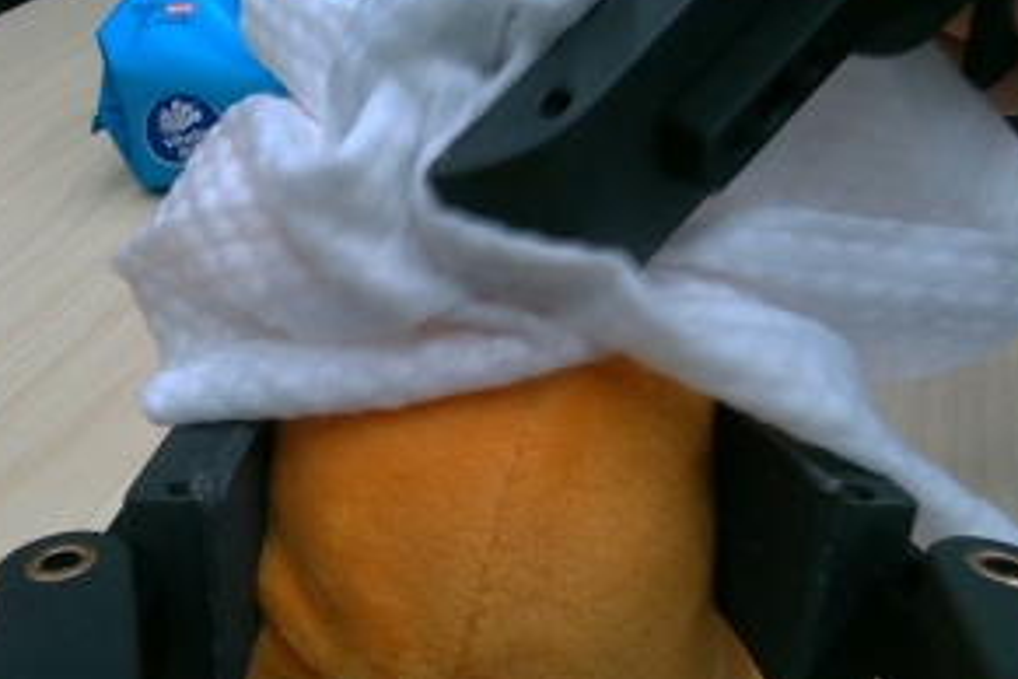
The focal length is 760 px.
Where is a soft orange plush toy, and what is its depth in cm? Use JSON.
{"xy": [491, 579], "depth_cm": 7.2}
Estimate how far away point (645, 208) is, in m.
0.07
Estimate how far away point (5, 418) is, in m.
0.24
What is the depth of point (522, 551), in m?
0.07
